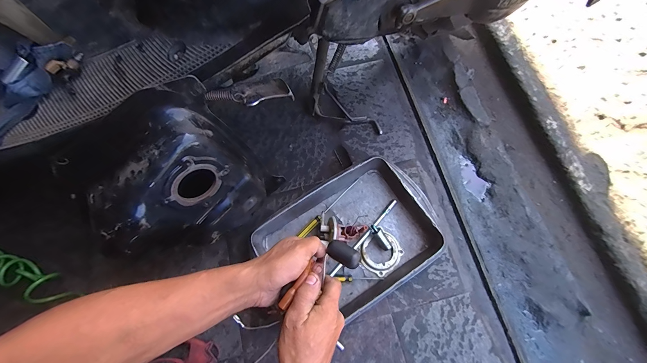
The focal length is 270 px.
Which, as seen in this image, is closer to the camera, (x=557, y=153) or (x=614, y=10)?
(x=557, y=153)

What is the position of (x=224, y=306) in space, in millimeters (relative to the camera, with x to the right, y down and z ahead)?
(-117, 148, 321)

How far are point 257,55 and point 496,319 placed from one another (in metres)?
0.650

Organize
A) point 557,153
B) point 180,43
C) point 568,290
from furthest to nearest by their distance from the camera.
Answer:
point 557,153
point 568,290
point 180,43

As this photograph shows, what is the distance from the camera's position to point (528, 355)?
54.3cm

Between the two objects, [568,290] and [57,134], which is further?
[568,290]

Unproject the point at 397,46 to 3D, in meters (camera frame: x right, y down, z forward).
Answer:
(0.210, -0.386, 0.779)

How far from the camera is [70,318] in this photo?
0.272 meters

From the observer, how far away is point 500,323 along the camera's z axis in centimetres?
54.4

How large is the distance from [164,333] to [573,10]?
3.972 ft

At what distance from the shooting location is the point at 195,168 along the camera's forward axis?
0.384m

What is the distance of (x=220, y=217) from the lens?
0.470 meters

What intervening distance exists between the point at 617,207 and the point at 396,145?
523mm

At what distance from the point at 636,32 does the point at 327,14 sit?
0.967 m

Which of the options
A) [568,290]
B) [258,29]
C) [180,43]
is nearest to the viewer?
[258,29]

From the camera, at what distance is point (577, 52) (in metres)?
0.742

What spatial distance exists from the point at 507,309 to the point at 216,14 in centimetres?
74.0

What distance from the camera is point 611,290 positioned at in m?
0.586

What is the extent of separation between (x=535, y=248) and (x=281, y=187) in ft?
1.904

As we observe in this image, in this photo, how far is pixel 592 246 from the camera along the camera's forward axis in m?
0.619

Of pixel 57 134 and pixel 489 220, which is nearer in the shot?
pixel 57 134

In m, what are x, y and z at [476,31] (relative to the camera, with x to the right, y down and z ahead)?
(0.445, -0.438, 0.793)

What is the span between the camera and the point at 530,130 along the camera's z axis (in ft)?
2.330
